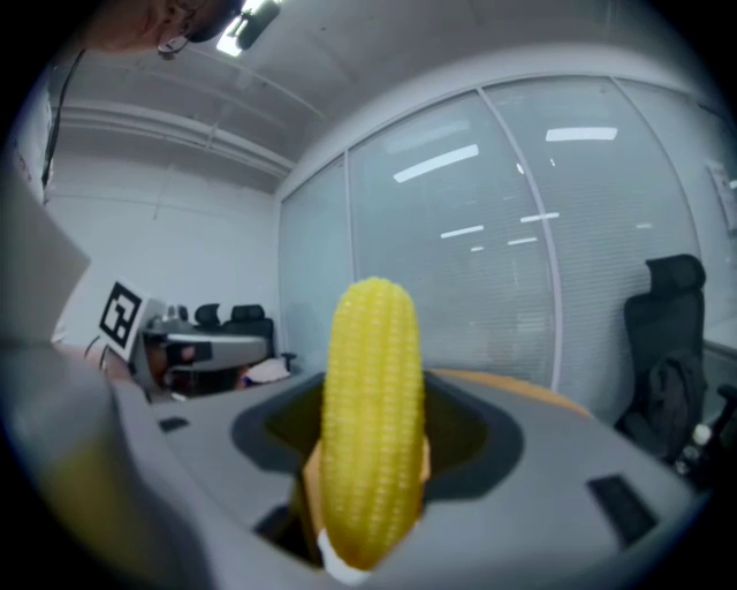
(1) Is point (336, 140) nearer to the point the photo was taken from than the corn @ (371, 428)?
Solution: No
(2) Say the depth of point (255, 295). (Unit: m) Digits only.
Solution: 1.69
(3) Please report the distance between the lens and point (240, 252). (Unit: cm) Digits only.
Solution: 161
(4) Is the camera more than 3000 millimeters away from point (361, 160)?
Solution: No
